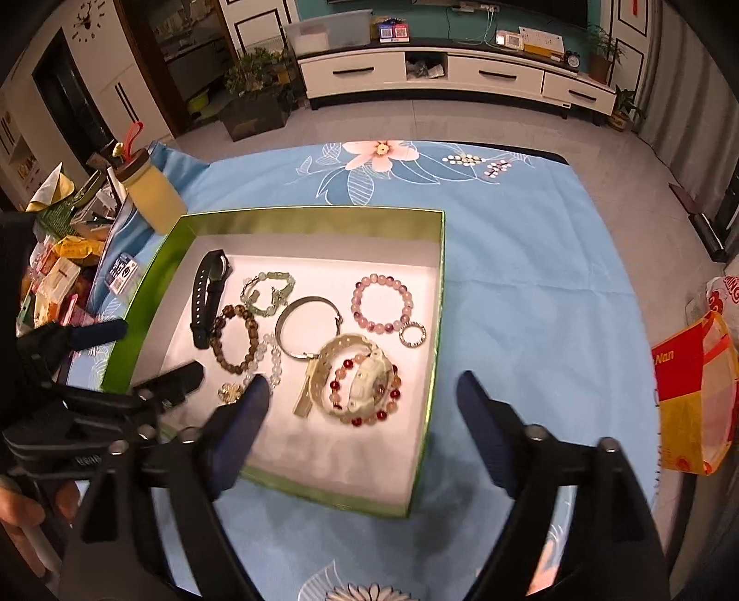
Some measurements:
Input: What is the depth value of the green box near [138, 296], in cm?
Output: 21.6 centimetres
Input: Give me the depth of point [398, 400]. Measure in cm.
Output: 20.8 centimetres
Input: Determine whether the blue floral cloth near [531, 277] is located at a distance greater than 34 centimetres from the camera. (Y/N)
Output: N
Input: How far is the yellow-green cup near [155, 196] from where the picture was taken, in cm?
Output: 32.2 centimetres
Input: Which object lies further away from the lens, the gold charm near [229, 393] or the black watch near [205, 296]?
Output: the black watch
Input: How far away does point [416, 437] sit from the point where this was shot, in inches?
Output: 7.6 inches
